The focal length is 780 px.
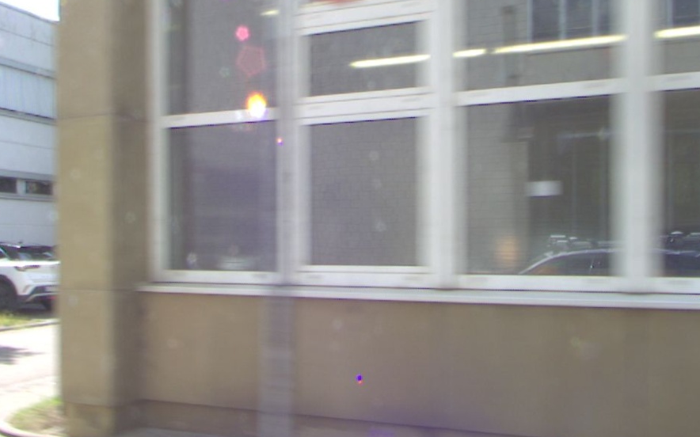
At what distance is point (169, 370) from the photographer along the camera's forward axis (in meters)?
5.78

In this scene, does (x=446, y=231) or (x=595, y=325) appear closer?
(x=595, y=325)

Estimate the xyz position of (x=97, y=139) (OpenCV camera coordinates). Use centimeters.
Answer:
(-187, -56, 567)

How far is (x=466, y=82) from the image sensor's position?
5221 mm

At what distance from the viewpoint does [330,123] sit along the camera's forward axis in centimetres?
551

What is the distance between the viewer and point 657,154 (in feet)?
15.6

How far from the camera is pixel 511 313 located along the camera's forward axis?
483 centimetres

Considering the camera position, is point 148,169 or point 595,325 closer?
point 595,325

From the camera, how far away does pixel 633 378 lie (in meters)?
4.57

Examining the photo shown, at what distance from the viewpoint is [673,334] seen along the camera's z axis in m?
4.52

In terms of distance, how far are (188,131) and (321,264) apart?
5.57 feet

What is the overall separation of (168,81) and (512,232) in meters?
5.37

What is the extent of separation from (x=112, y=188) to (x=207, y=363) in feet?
4.66

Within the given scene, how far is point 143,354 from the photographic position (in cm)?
583

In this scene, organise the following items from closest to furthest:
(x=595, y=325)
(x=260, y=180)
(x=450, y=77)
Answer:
(x=595, y=325)
(x=450, y=77)
(x=260, y=180)

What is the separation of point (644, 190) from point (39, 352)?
875 centimetres

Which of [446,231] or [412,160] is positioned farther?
[412,160]

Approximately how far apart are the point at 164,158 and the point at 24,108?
18139 mm

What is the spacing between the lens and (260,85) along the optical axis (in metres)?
8.05

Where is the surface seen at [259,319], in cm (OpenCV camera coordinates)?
(-66, 70, 551)

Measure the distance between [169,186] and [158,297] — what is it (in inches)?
33.4

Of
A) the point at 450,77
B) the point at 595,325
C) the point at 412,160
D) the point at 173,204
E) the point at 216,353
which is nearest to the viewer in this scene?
the point at 595,325

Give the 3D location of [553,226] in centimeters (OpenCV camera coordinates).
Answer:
(252, 11, 980)
